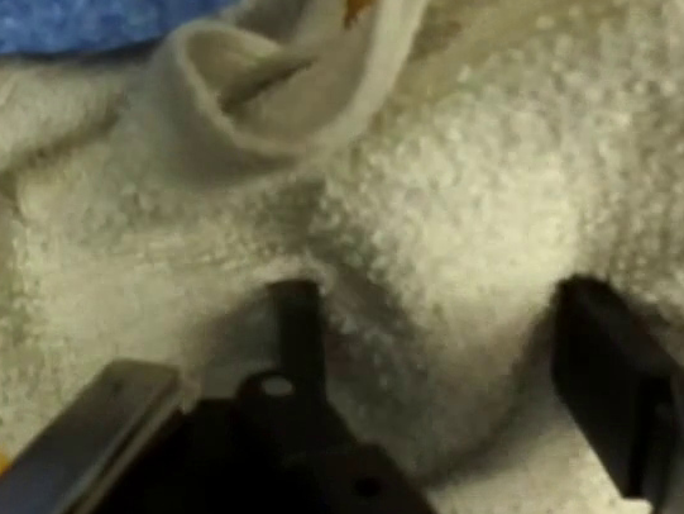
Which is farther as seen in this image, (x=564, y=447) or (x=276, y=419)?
(x=564, y=447)

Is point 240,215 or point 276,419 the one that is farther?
point 240,215

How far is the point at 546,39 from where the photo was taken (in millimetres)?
133

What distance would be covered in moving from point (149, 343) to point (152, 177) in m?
0.027

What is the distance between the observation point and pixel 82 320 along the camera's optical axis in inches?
5.95

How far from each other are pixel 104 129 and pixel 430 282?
58mm

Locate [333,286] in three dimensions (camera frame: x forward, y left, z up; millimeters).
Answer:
(144, 2, -5)

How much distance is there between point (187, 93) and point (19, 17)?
0.028 metres

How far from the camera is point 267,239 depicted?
0.471 feet

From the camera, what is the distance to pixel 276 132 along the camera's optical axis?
0.456 feet

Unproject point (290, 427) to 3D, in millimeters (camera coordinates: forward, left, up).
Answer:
(109, 6, -20)

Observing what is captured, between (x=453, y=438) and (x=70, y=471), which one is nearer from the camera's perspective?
(x=70, y=471)

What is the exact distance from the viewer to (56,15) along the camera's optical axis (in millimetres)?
136

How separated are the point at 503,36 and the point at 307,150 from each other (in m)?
0.033

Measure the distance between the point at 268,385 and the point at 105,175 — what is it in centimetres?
4.9

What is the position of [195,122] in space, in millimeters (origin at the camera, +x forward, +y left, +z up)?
(138, 22, 20)

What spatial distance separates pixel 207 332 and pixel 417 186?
0.135ft

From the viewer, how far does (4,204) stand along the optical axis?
0.152 metres

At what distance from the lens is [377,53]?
13.7 centimetres

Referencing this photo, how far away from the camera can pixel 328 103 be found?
13.8 centimetres

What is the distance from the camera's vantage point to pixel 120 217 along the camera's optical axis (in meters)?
0.147
